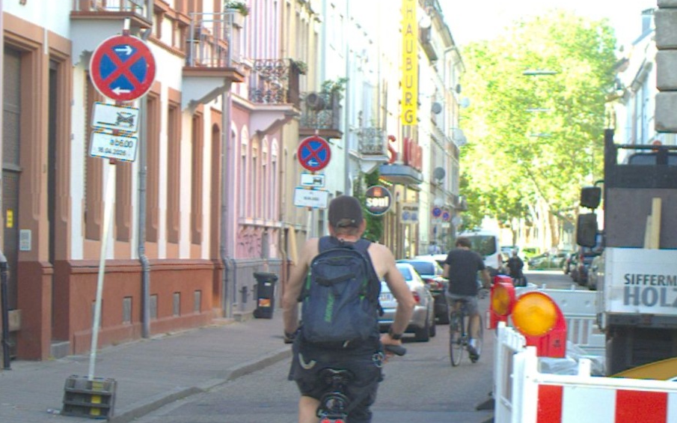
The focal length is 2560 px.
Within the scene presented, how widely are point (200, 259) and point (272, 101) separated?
34.8 ft

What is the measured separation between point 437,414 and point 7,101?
7122mm

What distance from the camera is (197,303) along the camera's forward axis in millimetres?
42672

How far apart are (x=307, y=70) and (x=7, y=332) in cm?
3317

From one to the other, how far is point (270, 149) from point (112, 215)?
17800mm

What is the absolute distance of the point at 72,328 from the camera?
3231 centimetres

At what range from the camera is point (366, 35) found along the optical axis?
79392mm

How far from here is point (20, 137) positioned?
93.8ft

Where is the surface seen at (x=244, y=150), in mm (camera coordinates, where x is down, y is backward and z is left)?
(-1154, -49044, 1793)

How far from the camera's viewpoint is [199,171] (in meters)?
43.6

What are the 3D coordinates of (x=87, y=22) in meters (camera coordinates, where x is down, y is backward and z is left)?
(-2.40, -32.81, 3.22)

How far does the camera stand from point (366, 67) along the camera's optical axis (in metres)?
78.7

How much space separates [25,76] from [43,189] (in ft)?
9.34

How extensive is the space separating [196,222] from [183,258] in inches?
101

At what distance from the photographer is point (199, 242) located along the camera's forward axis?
143 feet

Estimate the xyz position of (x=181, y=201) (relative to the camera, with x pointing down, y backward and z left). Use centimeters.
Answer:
(-15, -4131, 254)

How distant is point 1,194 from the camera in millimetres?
27981

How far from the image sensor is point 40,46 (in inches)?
1214
